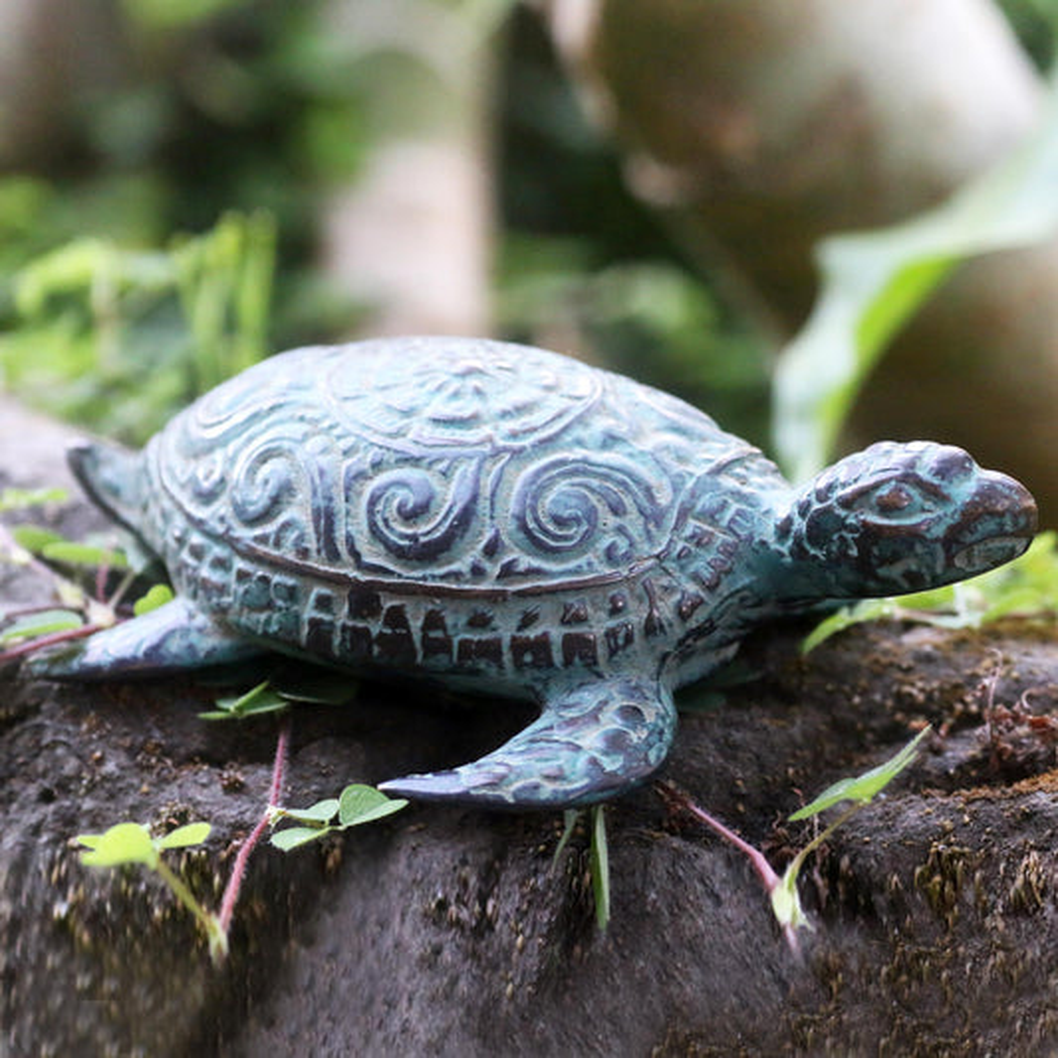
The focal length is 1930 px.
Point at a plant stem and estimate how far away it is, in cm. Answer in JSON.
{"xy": [255, 832], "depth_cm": 36.9}
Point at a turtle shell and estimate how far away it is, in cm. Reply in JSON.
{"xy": [433, 481], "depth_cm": 37.9}
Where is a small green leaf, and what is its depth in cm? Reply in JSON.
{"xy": [864, 783], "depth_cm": 35.1}
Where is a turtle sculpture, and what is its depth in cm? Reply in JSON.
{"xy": [513, 544], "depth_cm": 37.3}
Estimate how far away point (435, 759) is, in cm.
40.1
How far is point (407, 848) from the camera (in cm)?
38.1
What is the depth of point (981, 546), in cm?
37.5
